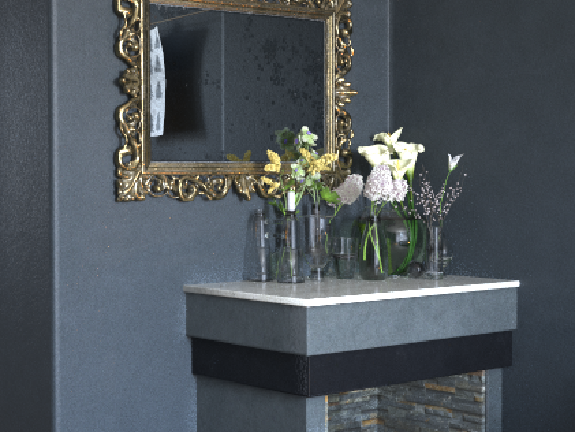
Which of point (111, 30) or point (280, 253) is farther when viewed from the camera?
point (280, 253)

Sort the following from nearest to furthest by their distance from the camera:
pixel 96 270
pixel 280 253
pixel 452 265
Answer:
pixel 96 270 < pixel 280 253 < pixel 452 265

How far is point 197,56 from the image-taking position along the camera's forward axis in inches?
160

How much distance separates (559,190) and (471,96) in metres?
0.50

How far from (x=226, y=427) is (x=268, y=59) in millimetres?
1284

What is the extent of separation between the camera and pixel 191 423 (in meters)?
4.11

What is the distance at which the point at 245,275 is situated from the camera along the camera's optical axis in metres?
4.25

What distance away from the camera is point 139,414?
3968mm

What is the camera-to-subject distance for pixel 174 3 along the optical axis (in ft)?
13.1

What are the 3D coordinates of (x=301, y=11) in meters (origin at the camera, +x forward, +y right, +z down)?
(4.35, 0.05, -0.73)

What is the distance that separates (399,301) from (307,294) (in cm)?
32

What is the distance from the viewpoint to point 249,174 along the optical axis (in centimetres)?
422

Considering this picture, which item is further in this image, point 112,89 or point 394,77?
point 394,77

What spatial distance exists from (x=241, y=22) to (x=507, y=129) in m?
1.00

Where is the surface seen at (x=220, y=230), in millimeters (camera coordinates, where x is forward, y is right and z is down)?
(4173, -232, 49)

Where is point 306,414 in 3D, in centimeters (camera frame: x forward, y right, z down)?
(371, 6, 61)

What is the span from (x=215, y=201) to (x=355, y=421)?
1.05 metres

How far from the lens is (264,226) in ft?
13.8

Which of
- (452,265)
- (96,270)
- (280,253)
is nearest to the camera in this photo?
(96,270)

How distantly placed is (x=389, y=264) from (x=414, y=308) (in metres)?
0.44

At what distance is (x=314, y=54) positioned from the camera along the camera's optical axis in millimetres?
4417

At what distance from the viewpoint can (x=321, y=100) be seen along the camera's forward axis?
4443 mm
